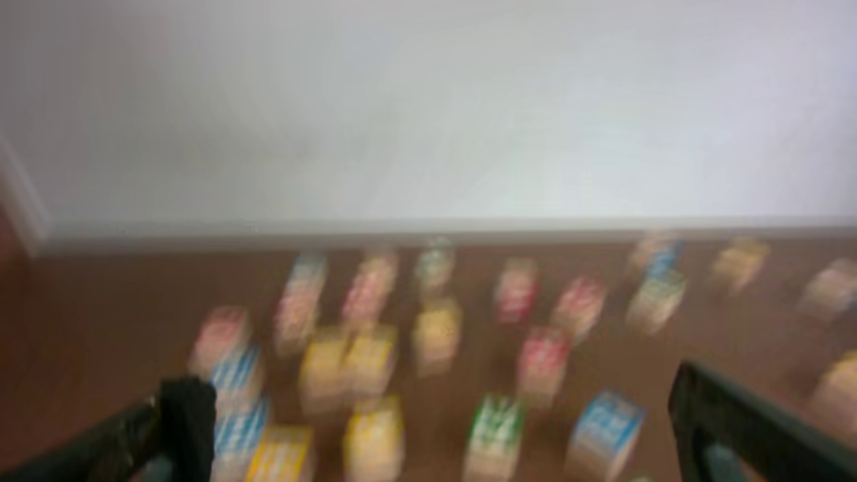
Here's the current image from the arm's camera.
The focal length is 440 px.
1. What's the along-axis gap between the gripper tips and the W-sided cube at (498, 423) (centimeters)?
13.5 cm
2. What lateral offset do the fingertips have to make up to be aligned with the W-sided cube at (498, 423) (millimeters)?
right 46 mm
